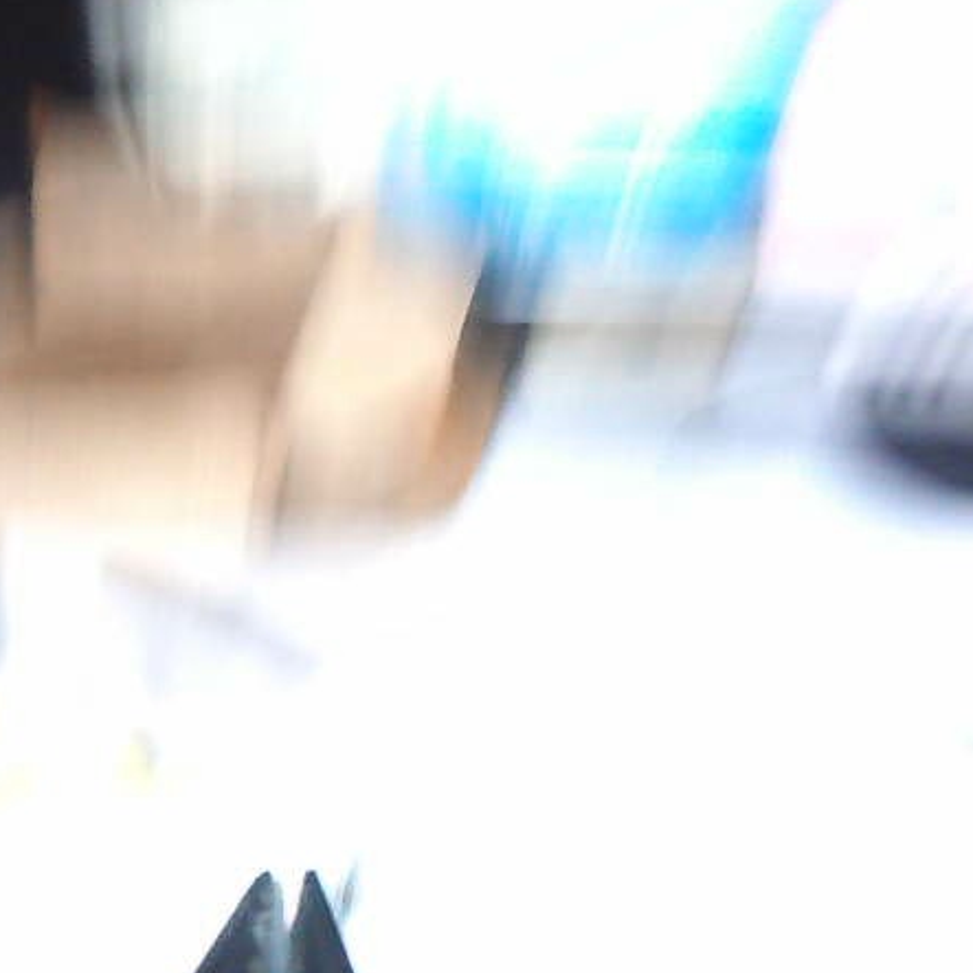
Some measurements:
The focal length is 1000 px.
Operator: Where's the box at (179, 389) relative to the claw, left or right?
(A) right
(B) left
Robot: (B) left
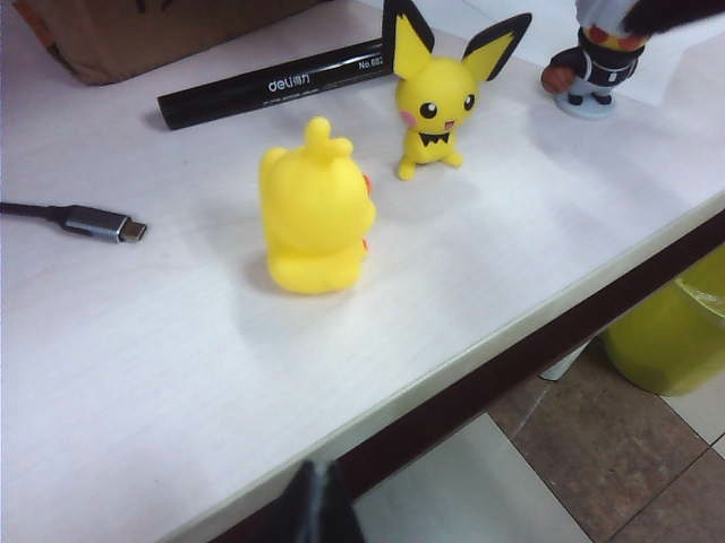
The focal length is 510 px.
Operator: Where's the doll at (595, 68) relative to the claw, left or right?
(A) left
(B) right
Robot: (B) right
